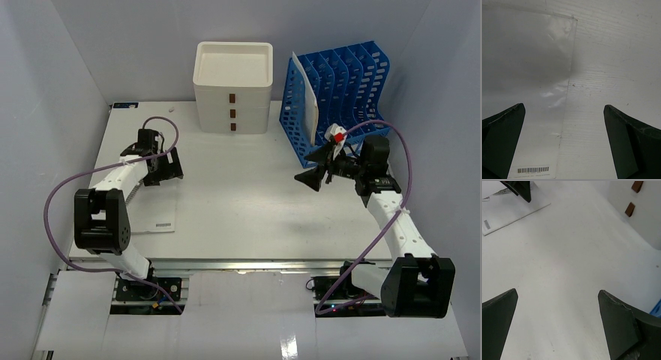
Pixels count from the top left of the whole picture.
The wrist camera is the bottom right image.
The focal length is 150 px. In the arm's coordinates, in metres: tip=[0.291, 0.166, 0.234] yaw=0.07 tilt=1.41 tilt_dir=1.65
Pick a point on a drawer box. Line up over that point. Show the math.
Drawer box: at (657, 212)
Going straight down, the gripper lands at: (570, 332)
Error right in the picture ≈ 0.216 m
Error up in the picture ≈ 0.250 m
Picture right, in the arm's axes = (cos(yaw), sin(yaw)) = (cos(0.07), sin(0.07)) = (0.998, 0.070)
Picture up, in the arm's axes = (-sin(yaw), cos(yaw)) = (-0.070, 0.998)
Move = error right * picture right + error up * picture up = 0.216 * (0.998, 0.070) + 0.250 * (-0.070, 0.998) = (0.198, 0.265) m
Target = tip + move = (0.291, 0.166) + (0.198, 0.265) = (0.489, 0.431) m
Length of the move = sqrt(0.198^2 + 0.265^2) = 0.331 m
Already lined up (within 0.02 m)? 0.331 >= 0.02, so no
